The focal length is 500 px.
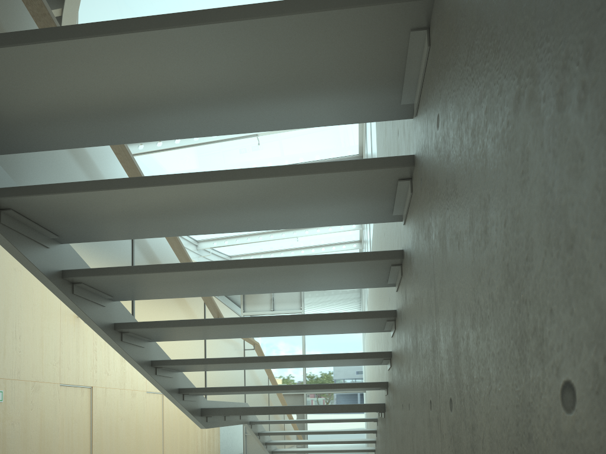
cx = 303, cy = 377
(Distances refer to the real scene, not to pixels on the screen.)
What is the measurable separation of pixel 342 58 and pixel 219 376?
3724 millimetres

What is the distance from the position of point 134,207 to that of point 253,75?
28.5 inches

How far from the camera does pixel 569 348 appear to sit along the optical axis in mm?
481

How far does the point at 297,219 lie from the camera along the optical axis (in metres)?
2.05

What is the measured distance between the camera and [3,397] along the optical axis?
21.0 ft

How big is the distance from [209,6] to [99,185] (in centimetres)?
502

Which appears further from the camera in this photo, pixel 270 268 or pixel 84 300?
pixel 84 300

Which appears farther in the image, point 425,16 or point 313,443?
point 313,443

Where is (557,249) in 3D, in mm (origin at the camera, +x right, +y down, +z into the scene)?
(254, -128, 502)

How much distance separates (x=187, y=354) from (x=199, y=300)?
60 cm

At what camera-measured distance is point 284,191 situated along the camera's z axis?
1782mm

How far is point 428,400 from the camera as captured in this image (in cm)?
147

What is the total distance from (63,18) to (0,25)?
11.9 feet

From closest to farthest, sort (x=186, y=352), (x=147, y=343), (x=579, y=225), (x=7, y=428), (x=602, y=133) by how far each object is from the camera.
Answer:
(x=602, y=133) → (x=579, y=225) → (x=147, y=343) → (x=186, y=352) → (x=7, y=428)

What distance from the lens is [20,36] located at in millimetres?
1266

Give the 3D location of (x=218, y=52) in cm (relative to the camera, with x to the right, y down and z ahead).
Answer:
(-22, -85, 131)

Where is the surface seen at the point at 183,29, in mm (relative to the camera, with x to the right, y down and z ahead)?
(-292, -850, 1227)

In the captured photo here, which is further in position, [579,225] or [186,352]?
[186,352]

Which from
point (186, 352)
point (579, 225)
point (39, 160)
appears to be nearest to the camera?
point (579, 225)

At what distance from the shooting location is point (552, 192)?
51 cm

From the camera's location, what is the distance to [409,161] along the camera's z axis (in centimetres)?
163

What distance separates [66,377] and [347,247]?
9.05 m

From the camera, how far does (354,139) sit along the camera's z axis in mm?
8643
